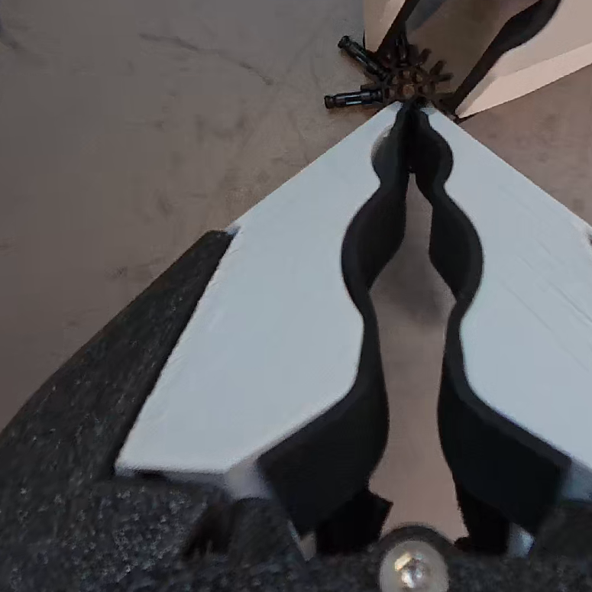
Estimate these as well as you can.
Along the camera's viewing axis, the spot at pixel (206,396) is 3in out.
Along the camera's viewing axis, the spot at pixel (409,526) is 7in out.
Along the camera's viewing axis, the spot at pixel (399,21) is 5in out.
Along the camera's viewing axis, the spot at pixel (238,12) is 6in out.
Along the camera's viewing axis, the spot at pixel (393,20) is 5in out.
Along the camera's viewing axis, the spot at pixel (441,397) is 3in out.
